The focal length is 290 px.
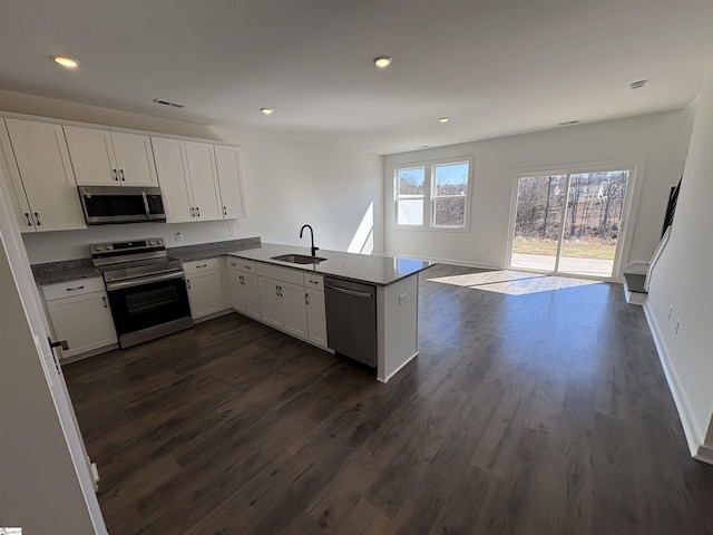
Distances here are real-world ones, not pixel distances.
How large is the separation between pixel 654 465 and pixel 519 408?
72 centimetres

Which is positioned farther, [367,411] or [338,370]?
[338,370]

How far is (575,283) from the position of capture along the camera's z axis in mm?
5055

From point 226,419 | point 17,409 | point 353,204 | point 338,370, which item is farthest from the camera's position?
point 353,204

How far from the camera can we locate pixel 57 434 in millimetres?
692

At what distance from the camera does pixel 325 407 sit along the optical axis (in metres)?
2.25

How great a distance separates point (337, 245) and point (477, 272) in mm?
3042

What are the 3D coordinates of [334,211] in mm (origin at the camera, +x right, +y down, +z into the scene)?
(-466, -1206, 6184)

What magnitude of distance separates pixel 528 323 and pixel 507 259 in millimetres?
2819

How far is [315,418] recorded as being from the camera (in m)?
2.14

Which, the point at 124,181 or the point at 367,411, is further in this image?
the point at 124,181

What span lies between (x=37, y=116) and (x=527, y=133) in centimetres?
676

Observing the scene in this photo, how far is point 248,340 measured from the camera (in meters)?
3.36

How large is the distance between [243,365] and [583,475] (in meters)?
2.72

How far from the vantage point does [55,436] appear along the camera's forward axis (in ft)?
2.26

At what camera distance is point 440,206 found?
6863 millimetres

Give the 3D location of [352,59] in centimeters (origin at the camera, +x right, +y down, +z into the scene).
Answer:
(-3, -164, 227)

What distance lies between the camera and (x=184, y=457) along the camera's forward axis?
1843mm

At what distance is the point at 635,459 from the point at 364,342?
6.17 ft

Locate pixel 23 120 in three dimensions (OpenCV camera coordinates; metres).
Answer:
(-3.01, -1.33, 2.61)

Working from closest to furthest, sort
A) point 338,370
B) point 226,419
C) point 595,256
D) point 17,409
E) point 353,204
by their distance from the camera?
point 17,409 → point 226,419 → point 338,370 → point 595,256 → point 353,204

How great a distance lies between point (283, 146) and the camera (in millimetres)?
5023

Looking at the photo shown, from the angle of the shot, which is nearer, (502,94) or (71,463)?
(71,463)
